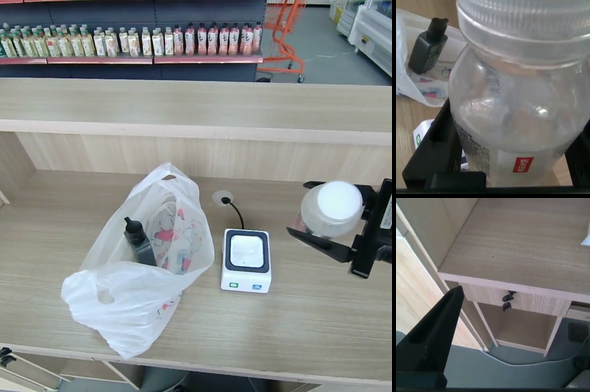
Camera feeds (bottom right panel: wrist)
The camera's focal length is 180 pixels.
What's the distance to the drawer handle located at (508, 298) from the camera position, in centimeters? 44 cm
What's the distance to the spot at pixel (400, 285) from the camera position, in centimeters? 52 cm
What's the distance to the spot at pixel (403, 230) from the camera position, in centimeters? 34 cm
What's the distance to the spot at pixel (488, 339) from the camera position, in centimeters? 98 cm
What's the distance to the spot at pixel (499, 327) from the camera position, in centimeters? 98 cm
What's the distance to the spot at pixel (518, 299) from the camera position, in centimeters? 47 cm
